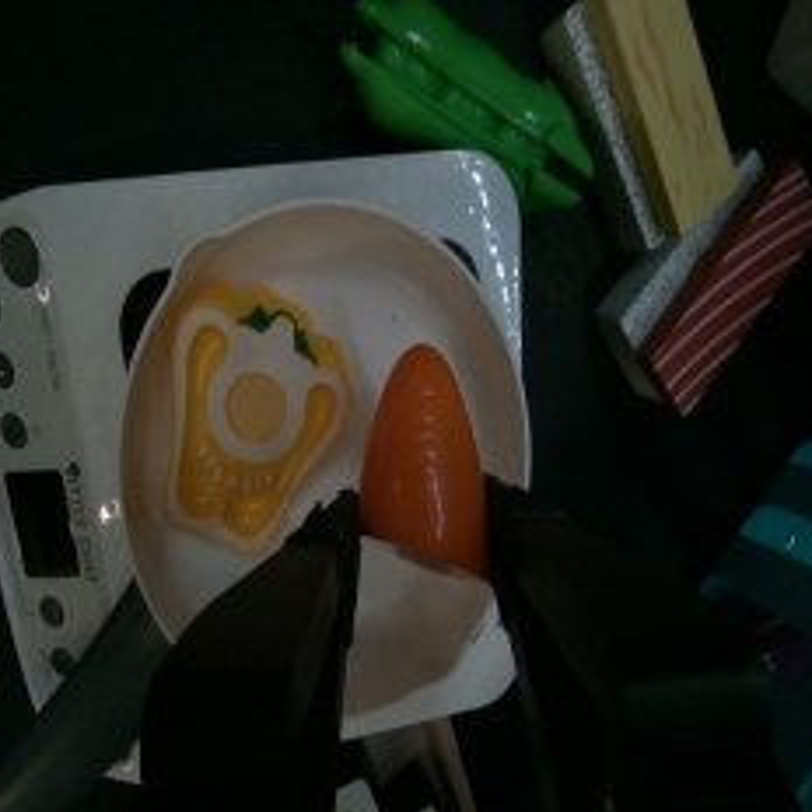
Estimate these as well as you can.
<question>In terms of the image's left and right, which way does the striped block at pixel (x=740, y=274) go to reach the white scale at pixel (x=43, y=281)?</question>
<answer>Left.</answer>
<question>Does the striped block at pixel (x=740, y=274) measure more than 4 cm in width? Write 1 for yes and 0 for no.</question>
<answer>0</answer>
